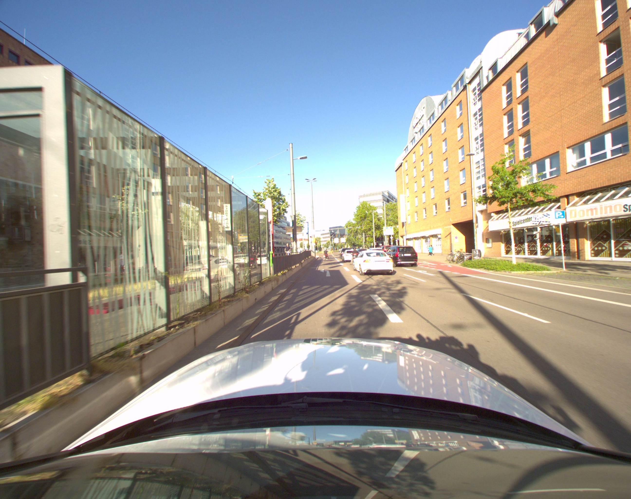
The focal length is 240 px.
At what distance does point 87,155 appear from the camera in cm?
231

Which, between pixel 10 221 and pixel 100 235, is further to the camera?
pixel 10 221

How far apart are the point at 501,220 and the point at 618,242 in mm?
8352

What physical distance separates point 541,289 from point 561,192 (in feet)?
46.5

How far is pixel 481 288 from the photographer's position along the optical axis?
8961 mm

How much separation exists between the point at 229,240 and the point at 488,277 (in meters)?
12.5

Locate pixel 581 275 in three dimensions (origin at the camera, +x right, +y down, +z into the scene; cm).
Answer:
(1249, 129, 1127)

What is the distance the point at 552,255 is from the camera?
19.1 metres

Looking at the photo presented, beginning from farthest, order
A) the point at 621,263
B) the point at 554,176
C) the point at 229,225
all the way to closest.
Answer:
1. the point at 554,176
2. the point at 621,263
3. the point at 229,225

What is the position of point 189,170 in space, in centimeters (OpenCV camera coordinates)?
(-228, -133, 413)

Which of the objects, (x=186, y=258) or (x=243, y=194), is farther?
(x=243, y=194)

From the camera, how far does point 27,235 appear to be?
2541 centimetres

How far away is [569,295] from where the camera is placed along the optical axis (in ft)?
23.9

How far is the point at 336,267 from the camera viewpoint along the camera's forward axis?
1975 centimetres

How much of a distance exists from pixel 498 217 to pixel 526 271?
12615 mm

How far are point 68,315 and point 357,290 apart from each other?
7.81 meters

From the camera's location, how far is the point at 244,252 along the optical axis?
614cm

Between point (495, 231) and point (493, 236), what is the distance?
2.05 ft

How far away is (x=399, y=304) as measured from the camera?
652 cm

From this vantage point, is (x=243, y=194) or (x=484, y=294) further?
(x=484, y=294)

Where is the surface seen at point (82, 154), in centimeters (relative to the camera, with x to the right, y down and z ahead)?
(-227, -88, 225)

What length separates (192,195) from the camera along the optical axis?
163 inches

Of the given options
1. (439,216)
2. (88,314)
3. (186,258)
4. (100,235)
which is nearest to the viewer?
(88,314)
